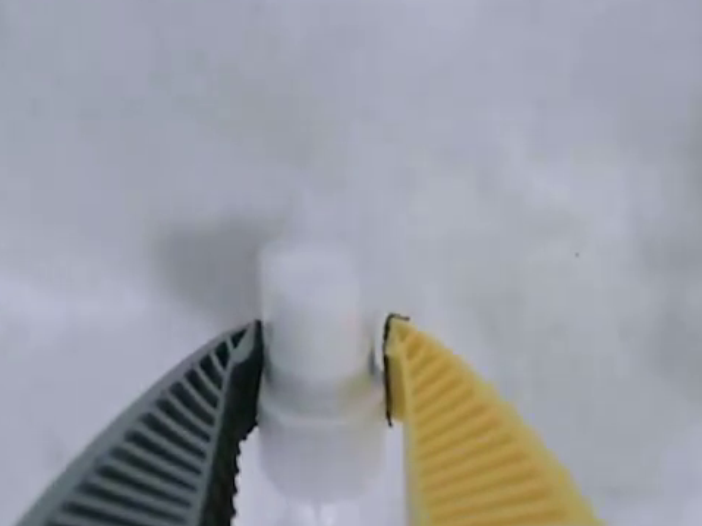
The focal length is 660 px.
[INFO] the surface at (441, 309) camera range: 16.1 centimeters.
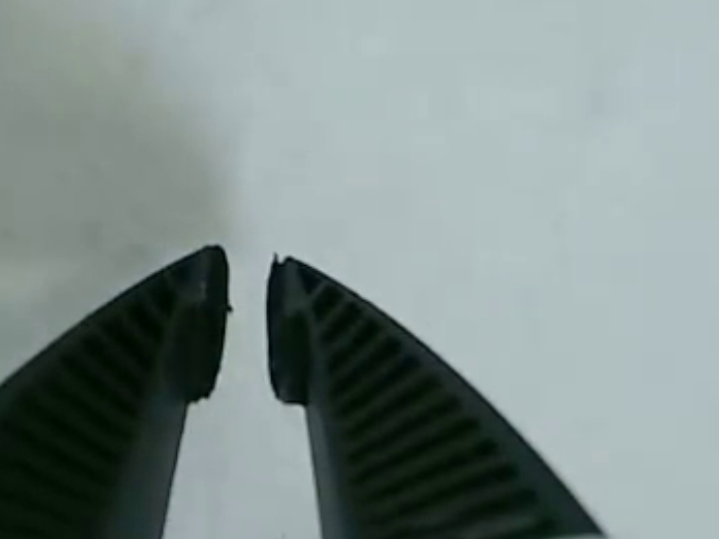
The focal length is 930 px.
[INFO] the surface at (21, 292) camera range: 14.3 centimeters.
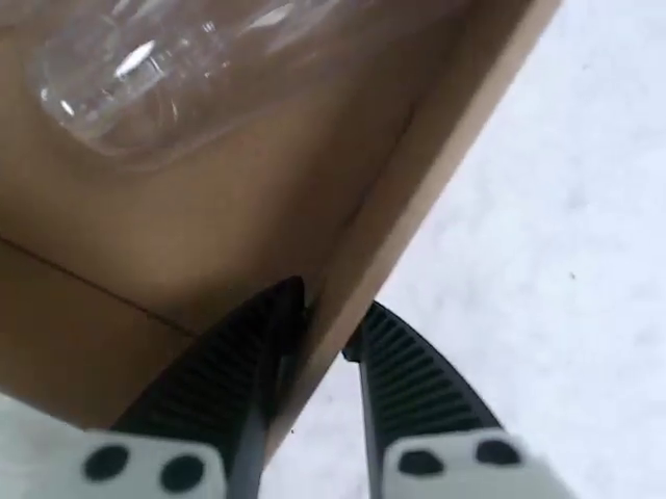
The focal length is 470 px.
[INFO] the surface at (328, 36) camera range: 14.8 centimeters.
